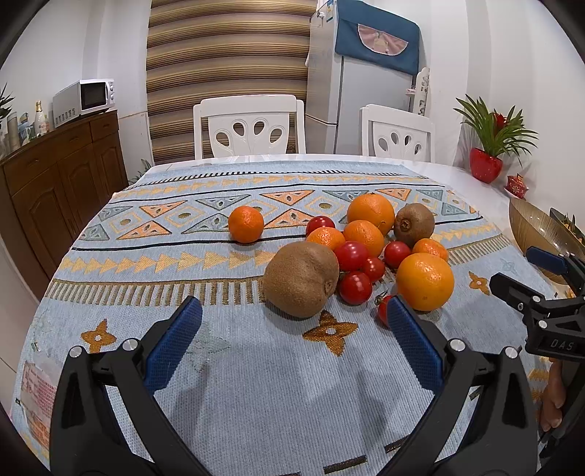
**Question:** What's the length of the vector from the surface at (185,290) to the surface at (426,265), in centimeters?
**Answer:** approximately 21.3 cm

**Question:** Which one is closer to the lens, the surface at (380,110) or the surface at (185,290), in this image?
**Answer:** the surface at (185,290)

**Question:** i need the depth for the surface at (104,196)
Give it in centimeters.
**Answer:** approximately 111.0 cm

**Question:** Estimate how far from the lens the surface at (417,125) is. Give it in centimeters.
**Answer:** approximately 71.9 cm

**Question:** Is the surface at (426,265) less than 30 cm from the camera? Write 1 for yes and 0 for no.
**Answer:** 1

